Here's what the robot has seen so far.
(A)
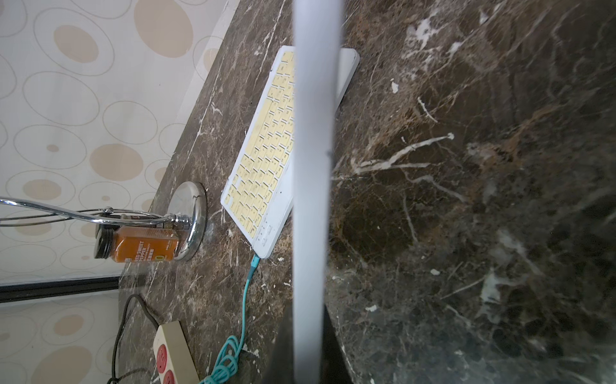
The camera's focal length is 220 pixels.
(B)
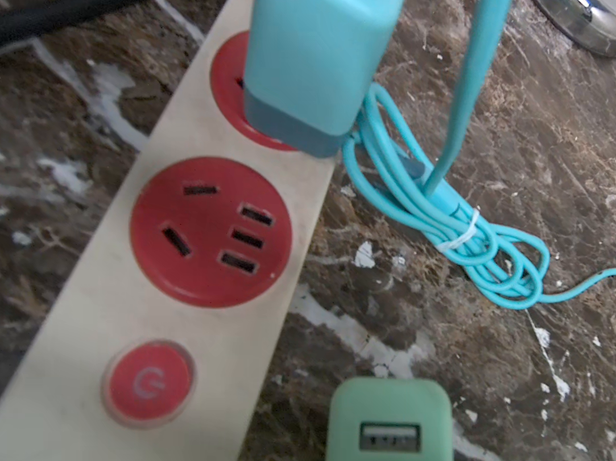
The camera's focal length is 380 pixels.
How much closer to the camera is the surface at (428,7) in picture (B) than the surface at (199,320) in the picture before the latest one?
148 mm

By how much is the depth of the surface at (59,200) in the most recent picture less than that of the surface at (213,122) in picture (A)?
318 mm

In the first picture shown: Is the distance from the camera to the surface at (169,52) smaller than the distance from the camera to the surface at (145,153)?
yes

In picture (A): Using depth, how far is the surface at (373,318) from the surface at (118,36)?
635 mm

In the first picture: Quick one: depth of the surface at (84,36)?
410 mm

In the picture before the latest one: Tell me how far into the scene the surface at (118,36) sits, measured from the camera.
432 mm

